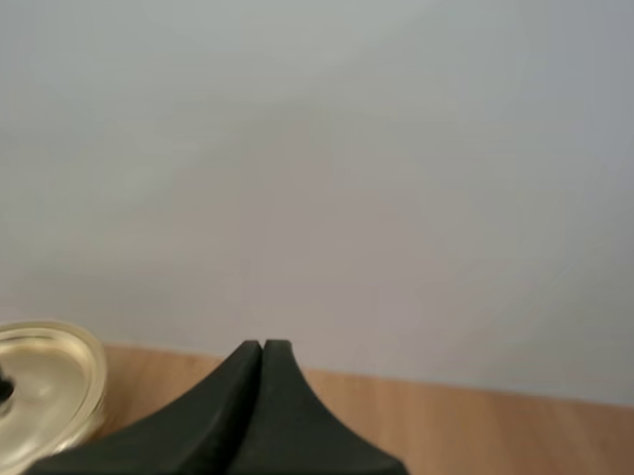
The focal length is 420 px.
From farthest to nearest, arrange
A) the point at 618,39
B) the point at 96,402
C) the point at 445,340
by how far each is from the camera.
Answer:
the point at 445,340
the point at 96,402
the point at 618,39

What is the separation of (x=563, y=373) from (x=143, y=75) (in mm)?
505

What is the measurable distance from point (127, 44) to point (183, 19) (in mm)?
48

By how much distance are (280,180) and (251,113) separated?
6.0cm

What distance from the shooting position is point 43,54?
311mm

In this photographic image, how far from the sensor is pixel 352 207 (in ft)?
1.18

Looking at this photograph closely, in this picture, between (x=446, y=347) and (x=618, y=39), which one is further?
(x=446, y=347)

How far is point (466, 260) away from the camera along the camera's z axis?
38.0 cm

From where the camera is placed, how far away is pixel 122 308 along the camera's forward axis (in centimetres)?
45.3

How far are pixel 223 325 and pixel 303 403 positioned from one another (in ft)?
1.28

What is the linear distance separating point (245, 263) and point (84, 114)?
0.19m

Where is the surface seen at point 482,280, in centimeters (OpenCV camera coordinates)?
(15.5, 4.1, 39.1)

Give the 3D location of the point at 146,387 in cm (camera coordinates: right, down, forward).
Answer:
(-18.4, 16.2, 44.1)

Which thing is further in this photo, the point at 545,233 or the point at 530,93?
the point at 545,233

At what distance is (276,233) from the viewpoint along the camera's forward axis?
0.38m

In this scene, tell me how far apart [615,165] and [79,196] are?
0.45 metres

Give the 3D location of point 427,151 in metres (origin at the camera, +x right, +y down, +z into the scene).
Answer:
(0.087, -0.067, 0.328)

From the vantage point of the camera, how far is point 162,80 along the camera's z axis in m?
0.32

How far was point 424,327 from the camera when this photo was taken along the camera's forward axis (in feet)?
1.41

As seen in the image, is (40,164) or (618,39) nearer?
(618,39)

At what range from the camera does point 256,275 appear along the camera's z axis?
41.0 cm

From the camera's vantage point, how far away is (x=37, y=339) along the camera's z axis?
389 mm

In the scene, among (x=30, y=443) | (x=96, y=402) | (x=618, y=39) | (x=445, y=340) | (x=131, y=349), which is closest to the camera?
(x=618, y=39)
